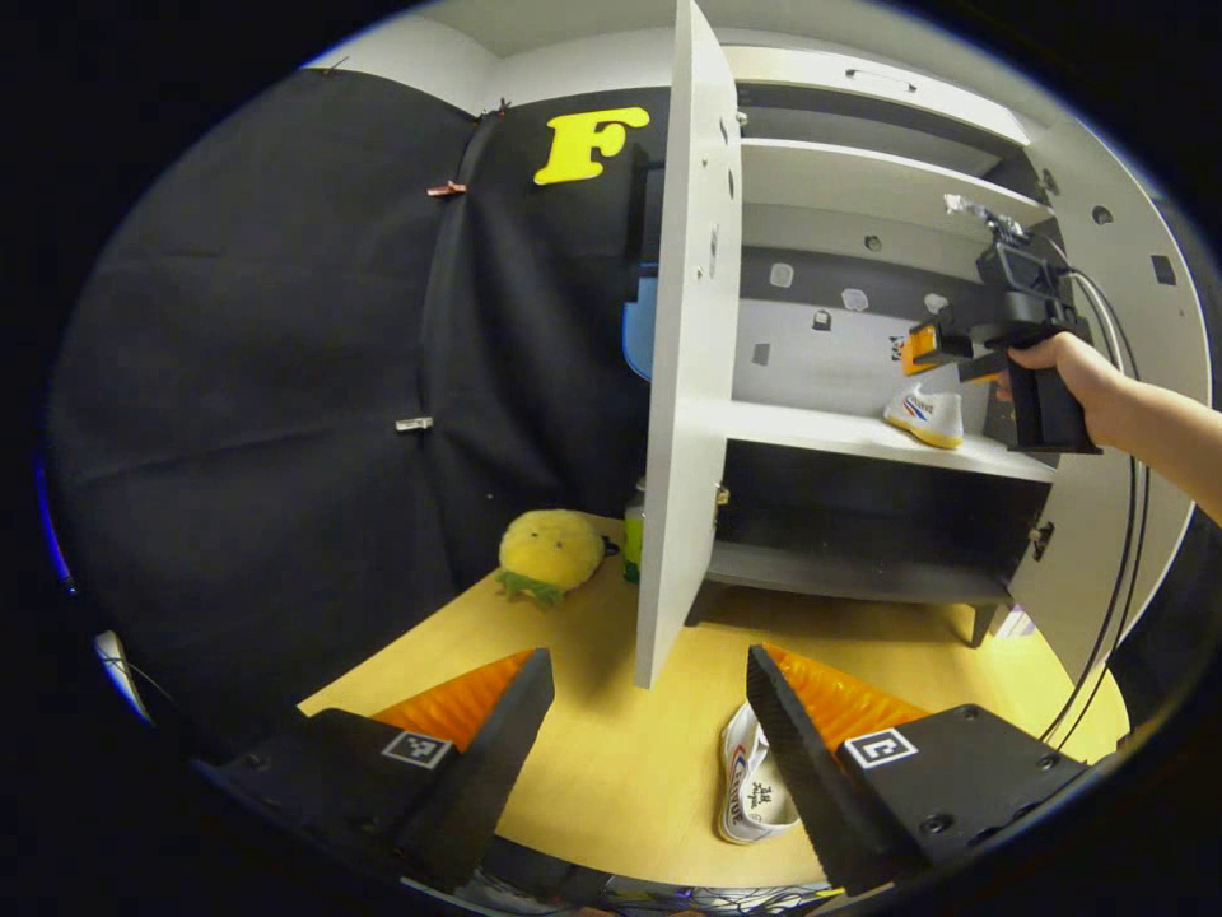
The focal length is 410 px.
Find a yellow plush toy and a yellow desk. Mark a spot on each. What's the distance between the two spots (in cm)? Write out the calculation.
Yellow plush toy: pixel (553, 555), depth ≈ 55.0 cm
Yellow desk: pixel (598, 766), depth ≈ 28.5 cm
Gap across the image ≈ 20.1 cm
Depth gap = 55.0 - 28.5 = 26.5 cm
Distance = √(gap across the image² + depth gap²) = √(20.1² + 26.5²) = 33.3 cm
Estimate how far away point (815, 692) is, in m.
0.10
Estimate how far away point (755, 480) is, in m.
0.74
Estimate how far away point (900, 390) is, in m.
0.62
